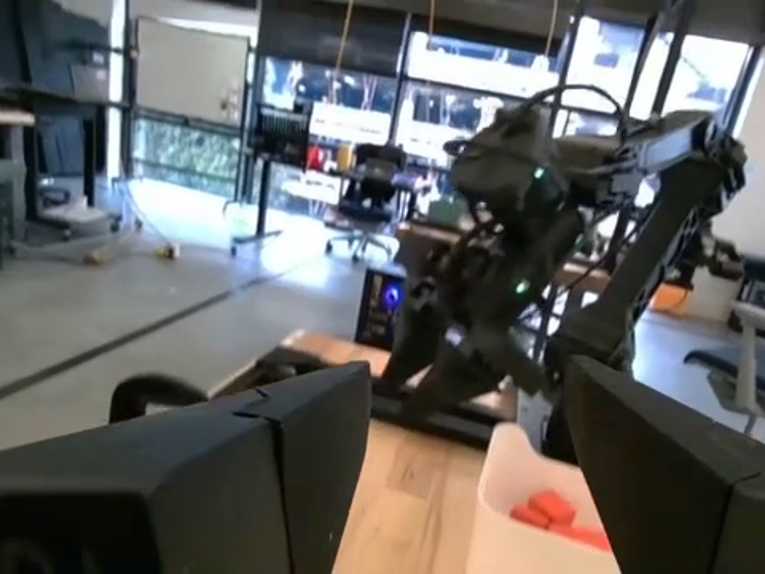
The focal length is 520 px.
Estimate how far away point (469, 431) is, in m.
0.579
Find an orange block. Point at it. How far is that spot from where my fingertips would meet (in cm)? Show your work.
Where the fingertips would meet: pixel (465, 382), depth ~ 11.0 cm
Orange block: pixel (549, 503), depth ~ 45.3 cm
Forward = object depth - fingertip depth = 45.3 - 11.0 = 34.3 cm
Right of the fingertips ~ 10.5 cm
Down from the fingertips ~ 16.7 cm
Distance = sqrt(forward**2 + right**2 + down**2) = sqrt(34.3**2 + 10.5**2 + 16.7**2) = 39.6 cm
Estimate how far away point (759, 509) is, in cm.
5.3
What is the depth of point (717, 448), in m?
0.066
